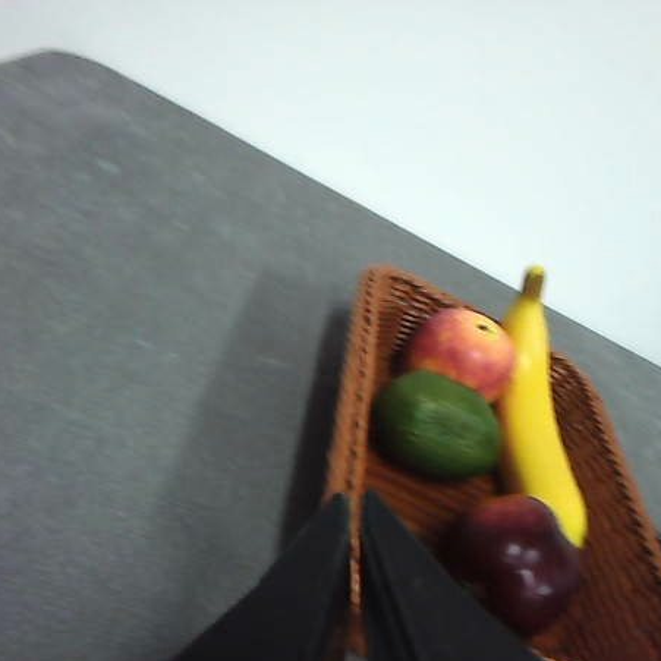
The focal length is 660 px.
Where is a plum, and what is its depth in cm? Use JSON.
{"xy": [515, 559], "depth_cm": 29.3}
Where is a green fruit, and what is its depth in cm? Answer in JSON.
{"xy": [434, 422], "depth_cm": 36.1}
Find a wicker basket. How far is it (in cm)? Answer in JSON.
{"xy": [616, 616], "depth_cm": 34.0}
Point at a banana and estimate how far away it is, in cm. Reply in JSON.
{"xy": [535, 411], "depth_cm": 43.1}
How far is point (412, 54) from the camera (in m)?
0.651
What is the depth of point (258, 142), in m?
0.703
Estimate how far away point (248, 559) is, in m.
0.296
